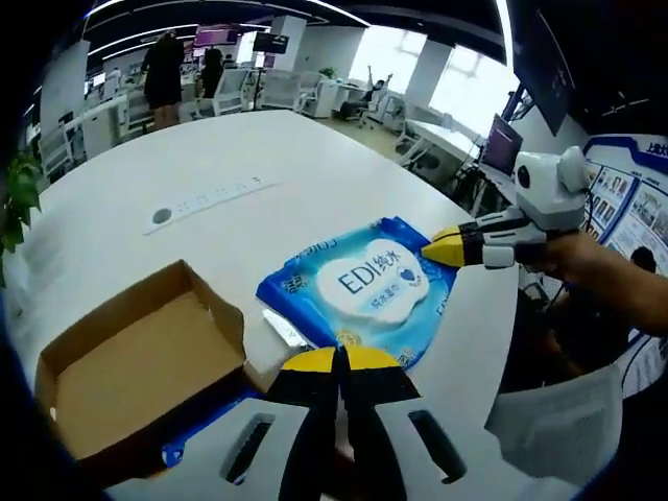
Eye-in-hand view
- what is distance of the white bench at (209, 157) to the camera
- 45.5cm
- Let me know the depth of the wet-wipe pack at (365, 292).
- 15.7cm
- What's the camera's distance to pixel (495, 309)?
- 35.3cm
- what depth is pixel (384, 183) at
- 56.8cm
- Please identify which of pixel (449, 112) and pixel (171, 283) is nearest the camera.
- pixel (171, 283)
- Which is closer: pixel (199, 209), pixel (463, 127)?
- pixel (199, 209)
- Q: distance between the wet-wipe pack at (365, 292) and the white bench at (209, 157)?
- 53.4cm
- How far apart are pixel (449, 112) and pixel (384, 183) in real space, point to point?
- 451.4cm
